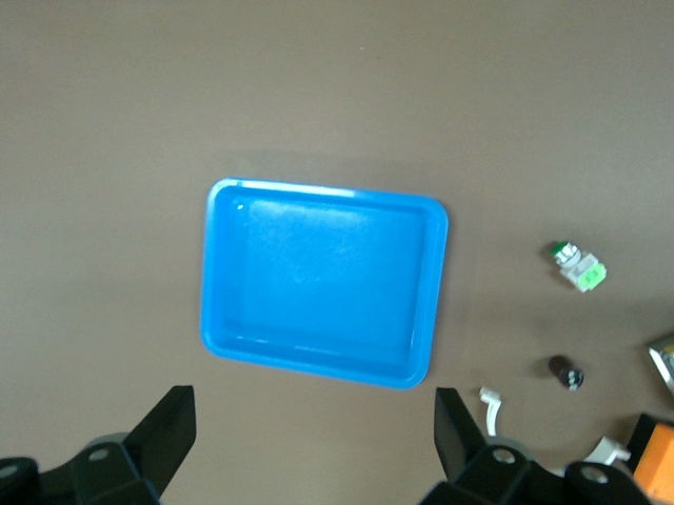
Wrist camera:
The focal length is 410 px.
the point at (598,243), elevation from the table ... 0 centimeters.
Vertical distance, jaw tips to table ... 42 centimeters.
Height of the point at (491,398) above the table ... 2 centimeters.
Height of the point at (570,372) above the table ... 4 centimeters.
